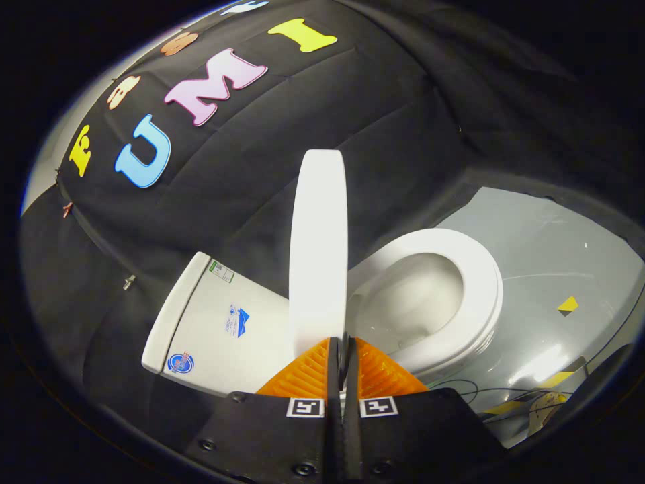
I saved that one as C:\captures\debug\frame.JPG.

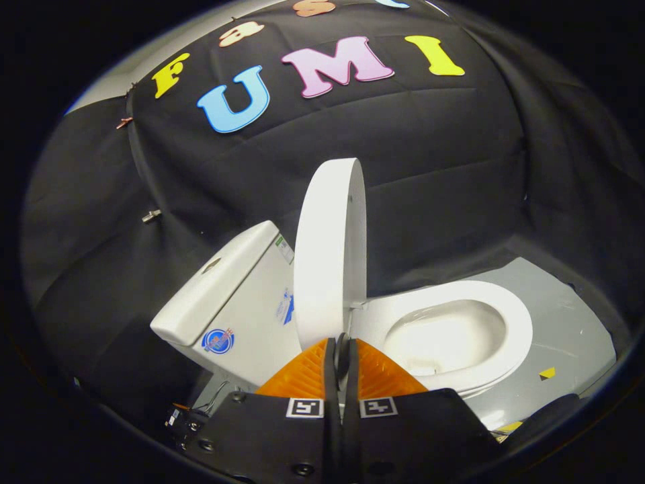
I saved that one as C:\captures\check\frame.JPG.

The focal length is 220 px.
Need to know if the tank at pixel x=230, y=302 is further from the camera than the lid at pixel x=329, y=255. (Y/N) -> Y.
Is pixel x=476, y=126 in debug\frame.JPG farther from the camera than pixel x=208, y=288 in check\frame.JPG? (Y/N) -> Y.
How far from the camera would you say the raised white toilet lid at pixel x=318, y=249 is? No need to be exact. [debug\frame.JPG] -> About 14 cm.
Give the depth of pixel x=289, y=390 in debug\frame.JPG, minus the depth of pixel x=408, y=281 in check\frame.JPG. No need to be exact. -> -95 cm.
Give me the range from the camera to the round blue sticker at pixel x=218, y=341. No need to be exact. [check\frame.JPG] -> About 25 cm.
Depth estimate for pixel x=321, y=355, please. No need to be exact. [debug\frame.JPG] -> About 11 cm.
